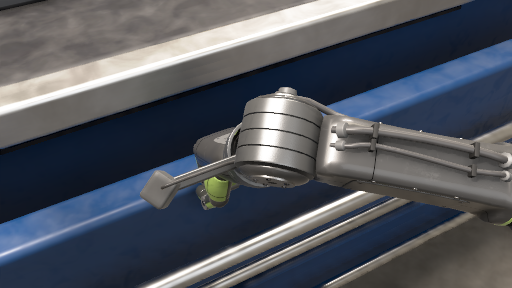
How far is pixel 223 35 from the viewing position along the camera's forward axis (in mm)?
563

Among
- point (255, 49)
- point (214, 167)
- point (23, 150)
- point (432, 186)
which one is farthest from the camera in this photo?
point (23, 150)

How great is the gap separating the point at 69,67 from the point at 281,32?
253 millimetres

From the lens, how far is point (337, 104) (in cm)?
68.3

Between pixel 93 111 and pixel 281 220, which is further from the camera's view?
pixel 281 220

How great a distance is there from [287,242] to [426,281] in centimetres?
69.5

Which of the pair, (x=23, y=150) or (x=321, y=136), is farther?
(x=23, y=150)

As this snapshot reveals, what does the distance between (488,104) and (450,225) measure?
526mm

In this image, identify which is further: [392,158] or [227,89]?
[227,89]

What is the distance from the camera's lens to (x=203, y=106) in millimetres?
782

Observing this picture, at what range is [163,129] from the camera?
2.532 ft

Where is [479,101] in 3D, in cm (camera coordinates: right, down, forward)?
(37.4, -7.1, 77.6)

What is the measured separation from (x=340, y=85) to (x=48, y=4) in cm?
53.5

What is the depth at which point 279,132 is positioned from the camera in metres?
0.350

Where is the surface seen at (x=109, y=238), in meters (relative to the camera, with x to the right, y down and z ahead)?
(-0.177, 0.114, 0.559)

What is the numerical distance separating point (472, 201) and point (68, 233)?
1.383 feet

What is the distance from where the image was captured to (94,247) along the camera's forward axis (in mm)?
556

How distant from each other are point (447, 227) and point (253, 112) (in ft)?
3.363

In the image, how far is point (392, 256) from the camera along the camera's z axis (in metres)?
1.163

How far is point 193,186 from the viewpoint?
57.7 cm

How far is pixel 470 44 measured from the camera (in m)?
1.034

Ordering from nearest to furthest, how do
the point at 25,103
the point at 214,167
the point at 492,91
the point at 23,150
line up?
1. the point at 214,167
2. the point at 25,103
3. the point at 23,150
4. the point at 492,91

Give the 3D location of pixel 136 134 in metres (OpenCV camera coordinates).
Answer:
(-0.194, -0.015, 0.752)
